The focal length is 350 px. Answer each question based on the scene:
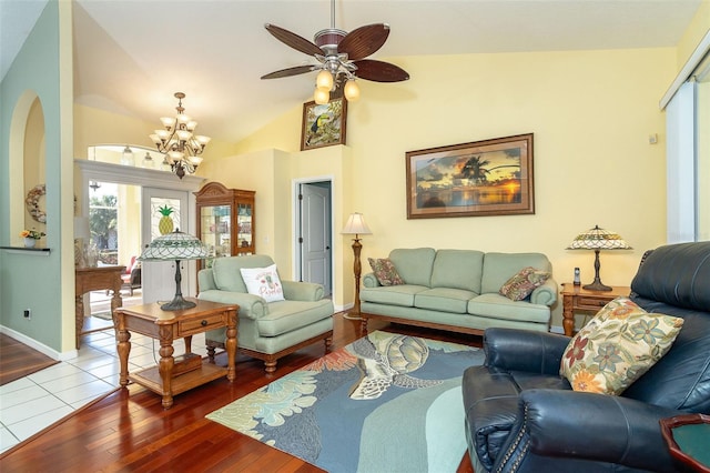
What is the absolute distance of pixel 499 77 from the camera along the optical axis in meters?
4.29

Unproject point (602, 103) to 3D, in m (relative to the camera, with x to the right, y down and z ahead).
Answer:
(2.66, -1.42, 3.74)

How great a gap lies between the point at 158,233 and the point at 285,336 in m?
3.97

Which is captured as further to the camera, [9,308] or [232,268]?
[9,308]

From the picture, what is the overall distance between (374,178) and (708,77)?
11.8 ft

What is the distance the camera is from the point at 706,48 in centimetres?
246

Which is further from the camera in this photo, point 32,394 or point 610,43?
point 610,43

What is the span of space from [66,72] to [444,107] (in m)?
4.18

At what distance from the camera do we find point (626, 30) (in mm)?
3277

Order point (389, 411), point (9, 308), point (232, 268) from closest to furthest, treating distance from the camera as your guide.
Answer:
point (389, 411) < point (232, 268) < point (9, 308)

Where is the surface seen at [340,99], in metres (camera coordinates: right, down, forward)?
(-0.24, -2.16, 5.50)

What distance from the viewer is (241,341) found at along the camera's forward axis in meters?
3.11

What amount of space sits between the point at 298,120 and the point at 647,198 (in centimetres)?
490

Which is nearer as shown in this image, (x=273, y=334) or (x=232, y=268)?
(x=273, y=334)

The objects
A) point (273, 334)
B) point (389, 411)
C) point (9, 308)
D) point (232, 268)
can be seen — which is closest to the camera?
point (389, 411)

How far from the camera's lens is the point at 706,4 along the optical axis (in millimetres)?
2672

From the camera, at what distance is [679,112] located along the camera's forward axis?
297 centimetres

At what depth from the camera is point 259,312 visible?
117 inches

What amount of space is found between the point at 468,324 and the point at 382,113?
326cm

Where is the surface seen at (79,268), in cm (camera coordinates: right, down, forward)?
(-313, 36, 395)

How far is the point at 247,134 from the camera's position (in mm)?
6594

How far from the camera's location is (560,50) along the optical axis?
3908mm

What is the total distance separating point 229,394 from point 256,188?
3.74m
